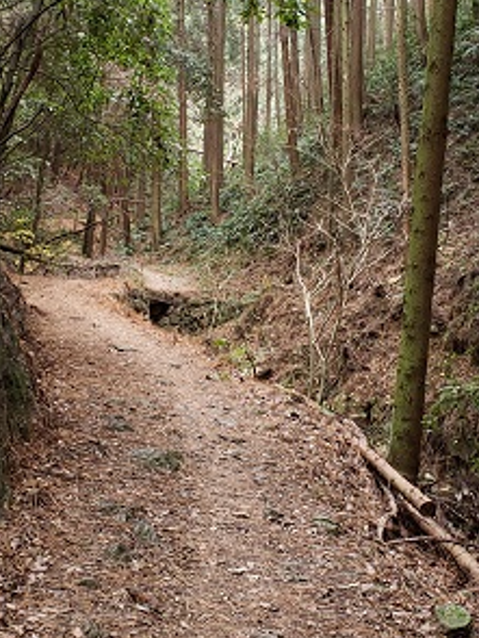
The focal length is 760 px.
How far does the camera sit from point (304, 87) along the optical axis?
29.2 metres

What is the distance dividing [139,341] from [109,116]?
4.08 m

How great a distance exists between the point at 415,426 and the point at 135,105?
5.28m

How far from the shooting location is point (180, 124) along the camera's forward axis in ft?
78.8

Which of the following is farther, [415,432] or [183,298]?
[183,298]

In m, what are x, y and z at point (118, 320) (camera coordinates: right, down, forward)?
(-2.41, 0.00, 15.06)

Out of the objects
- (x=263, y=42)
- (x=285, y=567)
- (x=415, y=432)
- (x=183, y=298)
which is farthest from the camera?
(x=263, y=42)

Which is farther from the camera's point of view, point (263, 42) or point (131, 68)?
point (263, 42)

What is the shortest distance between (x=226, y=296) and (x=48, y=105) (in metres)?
7.54

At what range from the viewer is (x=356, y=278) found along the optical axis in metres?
13.8

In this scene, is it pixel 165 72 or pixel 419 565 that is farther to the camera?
pixel 165 72

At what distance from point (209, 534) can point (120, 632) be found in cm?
163

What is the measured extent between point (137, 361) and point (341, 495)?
4917 mm

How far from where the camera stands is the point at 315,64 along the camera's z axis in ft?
69.4

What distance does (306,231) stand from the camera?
58.0ft

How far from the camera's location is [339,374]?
12208 millimetres

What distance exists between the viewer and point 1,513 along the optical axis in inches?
214

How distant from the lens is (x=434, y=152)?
6722mm

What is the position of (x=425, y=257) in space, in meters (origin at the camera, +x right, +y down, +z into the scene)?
(1.67, -0.57, 6.92)

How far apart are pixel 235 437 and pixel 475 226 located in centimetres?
705

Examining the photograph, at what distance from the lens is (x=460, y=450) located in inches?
379

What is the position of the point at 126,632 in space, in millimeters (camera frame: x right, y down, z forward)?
(-664, 1820, 4564)

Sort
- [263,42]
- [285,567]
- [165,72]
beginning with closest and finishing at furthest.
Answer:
[285,567] → [165,72] → [263,42]
